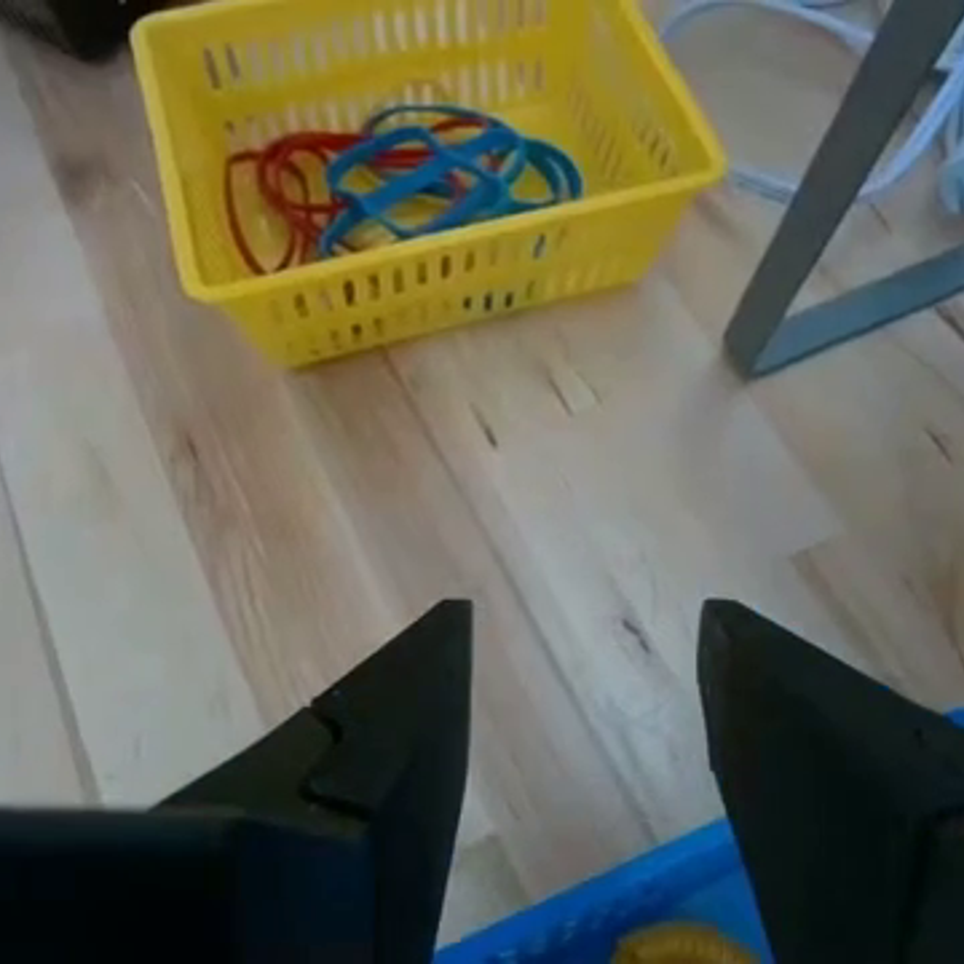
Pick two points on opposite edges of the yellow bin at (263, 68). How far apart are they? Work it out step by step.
True span ~ 15.2 cm
Edges: (166, 201), (689, 97)
Apparent span = sqrt((689 - 166)**2 + (201 - 97)**2) = 533 px
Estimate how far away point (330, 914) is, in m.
0.051
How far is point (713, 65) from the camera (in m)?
0.345
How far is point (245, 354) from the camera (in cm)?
28.1
